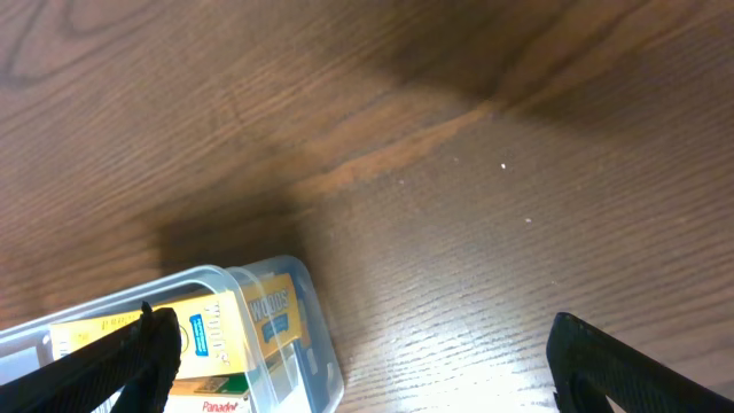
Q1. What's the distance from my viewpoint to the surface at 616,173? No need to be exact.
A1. 8 inches

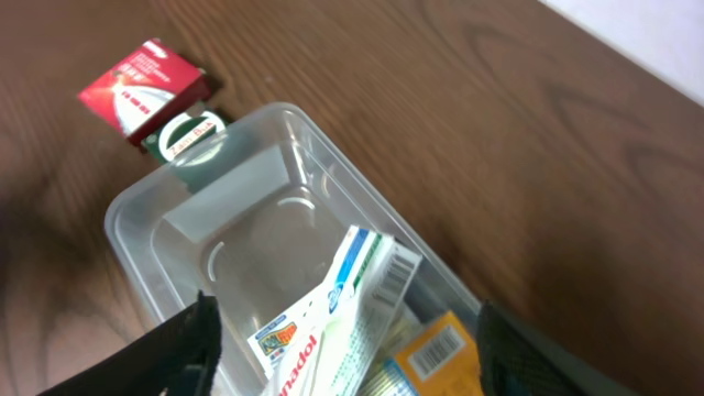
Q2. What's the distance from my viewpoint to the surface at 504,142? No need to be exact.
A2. 13 inches

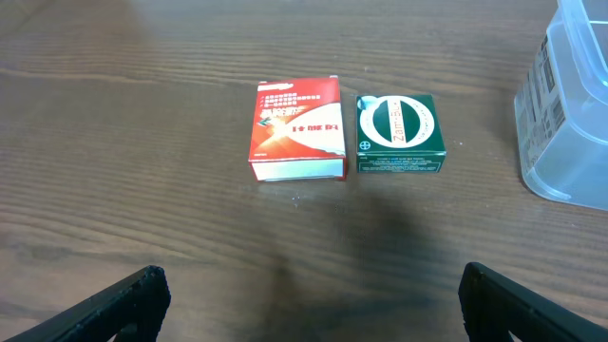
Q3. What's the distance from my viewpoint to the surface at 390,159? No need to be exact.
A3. 9 inches

